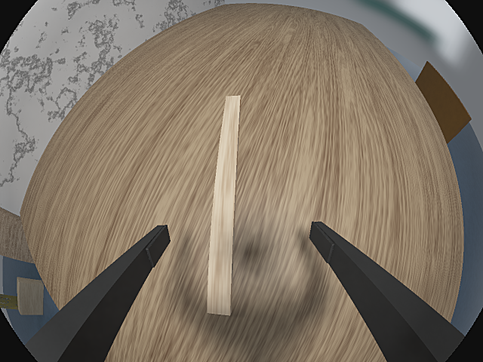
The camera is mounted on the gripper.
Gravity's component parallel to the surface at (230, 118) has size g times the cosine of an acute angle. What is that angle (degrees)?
Roughly 90 deg.
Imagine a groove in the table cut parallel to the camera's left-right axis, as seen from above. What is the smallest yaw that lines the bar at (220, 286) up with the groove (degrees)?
Roughly 88 deg.
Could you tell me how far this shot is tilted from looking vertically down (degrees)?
Roughly 25 deg.
